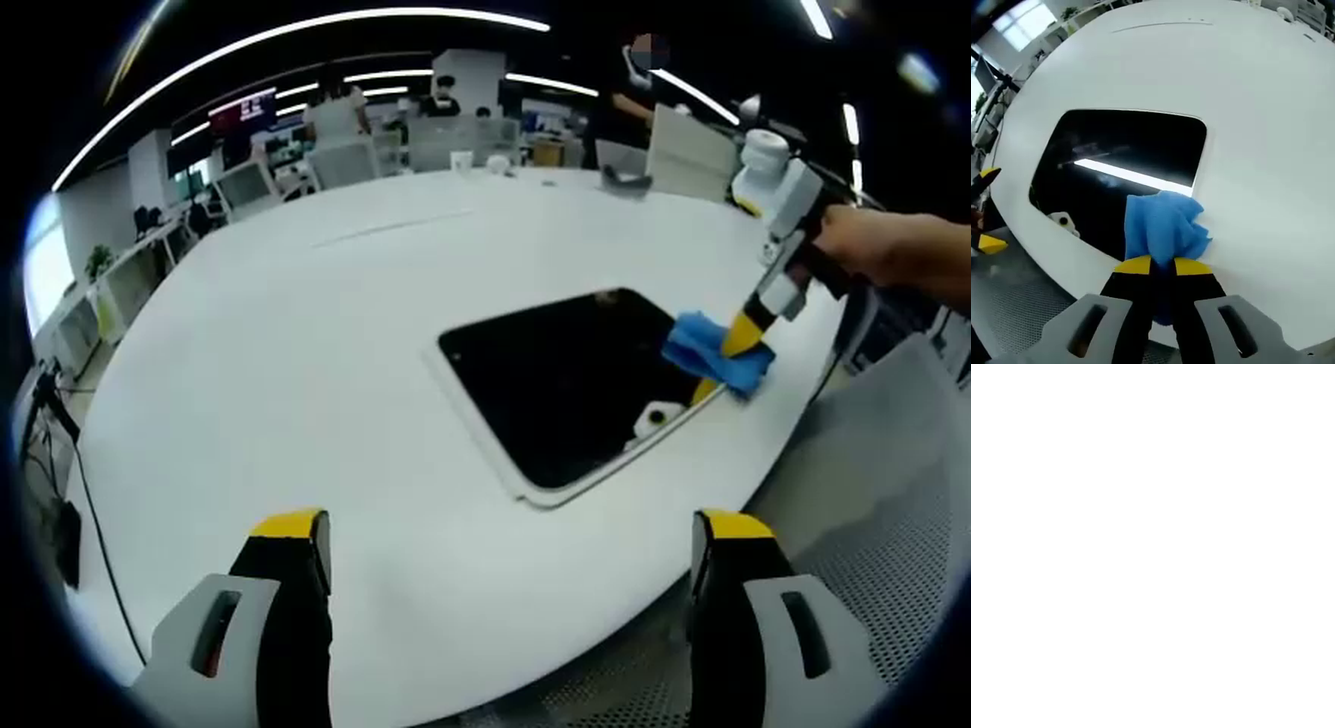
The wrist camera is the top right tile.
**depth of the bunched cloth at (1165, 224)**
10.2 centimeters

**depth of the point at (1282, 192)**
11.9 centimeters

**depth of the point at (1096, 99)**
21.4 centimeters

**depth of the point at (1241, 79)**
16.2 centimeters

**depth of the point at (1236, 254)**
11.8 centimeters

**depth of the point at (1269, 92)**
14.7 centimeters

